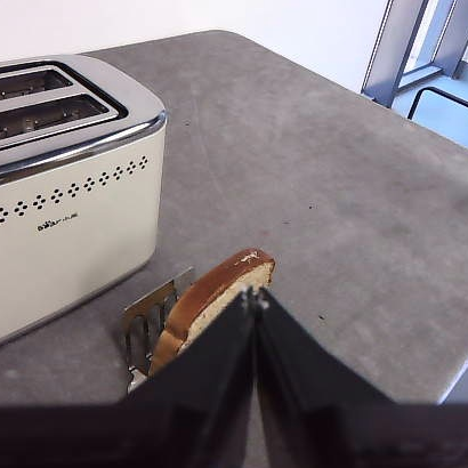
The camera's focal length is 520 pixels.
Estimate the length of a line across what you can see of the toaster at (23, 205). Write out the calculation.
Actual size ≈ 23.5 cm
Opposite edges: (23, 61), (23, 332)
Size in the image = 332 - 61 = 271 px
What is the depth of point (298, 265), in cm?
58.4
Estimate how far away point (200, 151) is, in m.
0.740
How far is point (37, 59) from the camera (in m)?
0.470
